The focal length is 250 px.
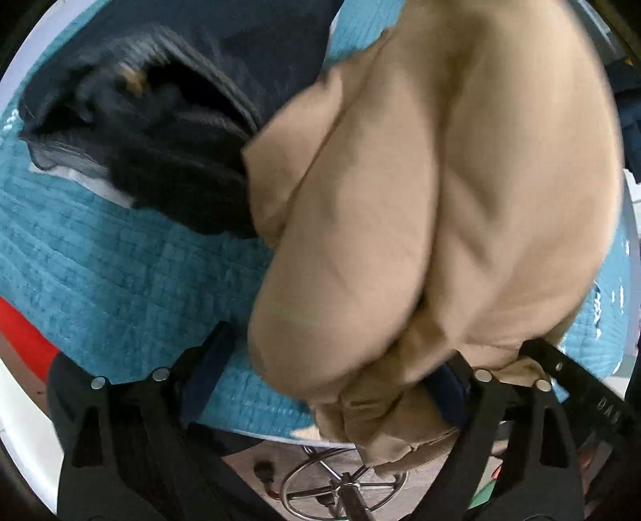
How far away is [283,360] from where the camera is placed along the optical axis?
0.073 metres

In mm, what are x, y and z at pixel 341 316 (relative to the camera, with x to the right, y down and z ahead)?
(6, 16, 66)

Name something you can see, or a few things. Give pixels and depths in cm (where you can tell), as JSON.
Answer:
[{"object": "large beige garment", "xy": [441, 180]}, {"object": "teal quilted bed cover", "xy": [120, 281], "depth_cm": 10.4}]

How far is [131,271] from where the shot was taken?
0.106 metres

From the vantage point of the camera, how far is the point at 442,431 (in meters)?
0.069

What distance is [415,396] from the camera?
0.277ft

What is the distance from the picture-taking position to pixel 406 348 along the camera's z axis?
74 millimetres

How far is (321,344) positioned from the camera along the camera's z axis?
0.069 metres

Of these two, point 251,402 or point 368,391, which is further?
point 251,402

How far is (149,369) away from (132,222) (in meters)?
0.084

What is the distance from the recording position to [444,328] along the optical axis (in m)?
0.065

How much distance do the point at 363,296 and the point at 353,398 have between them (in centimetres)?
5.0

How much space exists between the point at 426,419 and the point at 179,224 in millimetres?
148

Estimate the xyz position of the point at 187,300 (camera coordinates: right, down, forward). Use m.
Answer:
(-0.069, 0.022, 0.113)

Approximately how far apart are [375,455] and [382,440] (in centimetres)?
1.3

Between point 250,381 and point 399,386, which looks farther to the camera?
point 250,381

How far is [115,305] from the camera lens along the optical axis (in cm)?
10.2
